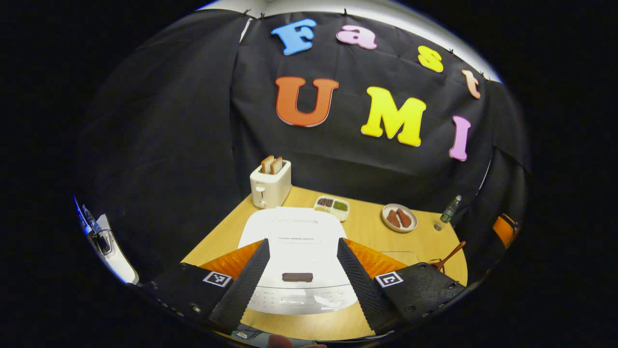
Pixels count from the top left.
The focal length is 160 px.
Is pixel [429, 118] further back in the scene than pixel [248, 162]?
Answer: no
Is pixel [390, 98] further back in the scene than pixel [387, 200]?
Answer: no
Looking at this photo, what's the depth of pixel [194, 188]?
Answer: 631 mm
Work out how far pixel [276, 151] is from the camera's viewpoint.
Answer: 794 mm
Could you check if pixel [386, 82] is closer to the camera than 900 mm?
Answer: yes
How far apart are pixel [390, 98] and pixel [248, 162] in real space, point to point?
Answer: 863 mm
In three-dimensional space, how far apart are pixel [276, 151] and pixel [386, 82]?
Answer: 706 mm
